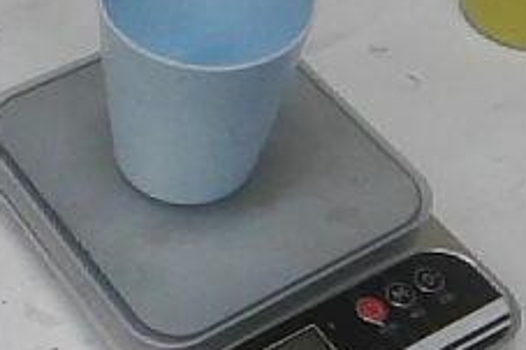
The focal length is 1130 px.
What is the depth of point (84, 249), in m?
0.431
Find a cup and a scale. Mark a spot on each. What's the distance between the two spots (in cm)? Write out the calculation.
Cup: at (205, 1), depth ≈ 42.4 cm
Scale: at (297, 314), depth ≈ 43.3 cm
Offset across the image ≈ 12.2 cm
Depth offset = 43.3 - 42.4 = 0.9 cm
Total distance = sqrt(offset across the image^2 + depth offset^2) = sqrt(12.2^2 + 0.9^2) = 12.2 cm
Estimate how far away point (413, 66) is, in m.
0.545
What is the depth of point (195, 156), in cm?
41.0
